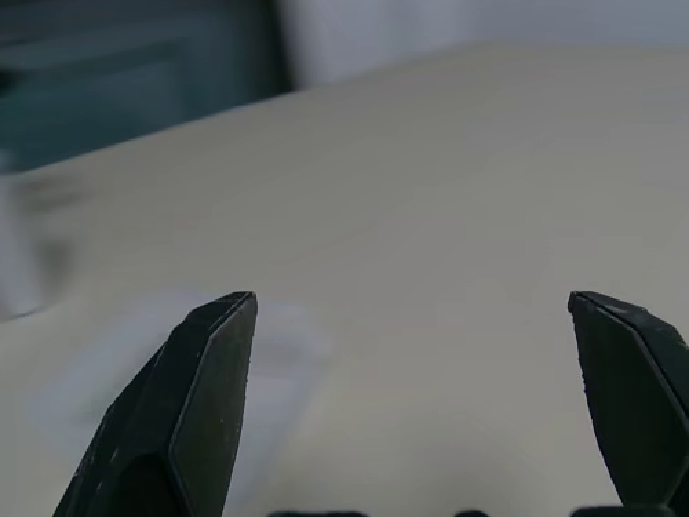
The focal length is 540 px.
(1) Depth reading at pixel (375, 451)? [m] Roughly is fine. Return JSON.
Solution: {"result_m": 0.24}
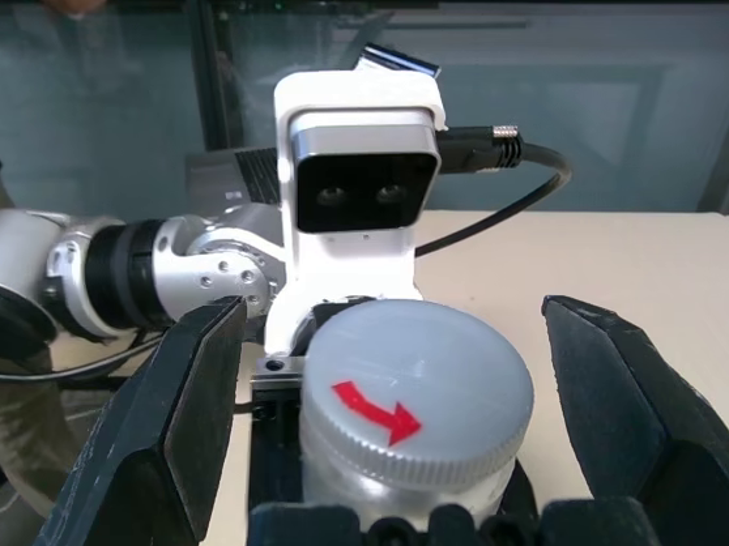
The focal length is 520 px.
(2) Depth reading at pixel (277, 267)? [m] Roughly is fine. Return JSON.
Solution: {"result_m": 0.26}
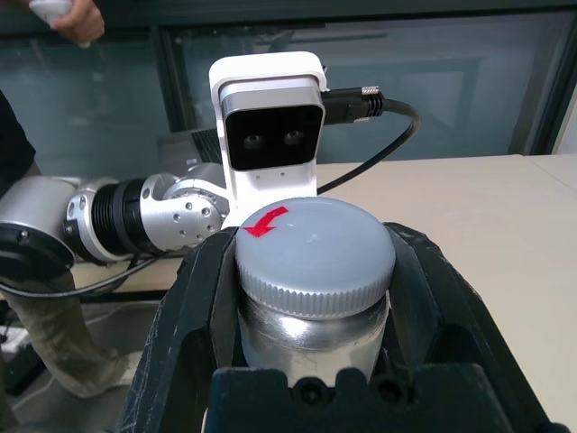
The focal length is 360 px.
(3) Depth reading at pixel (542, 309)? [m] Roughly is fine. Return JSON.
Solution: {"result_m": 0.36}
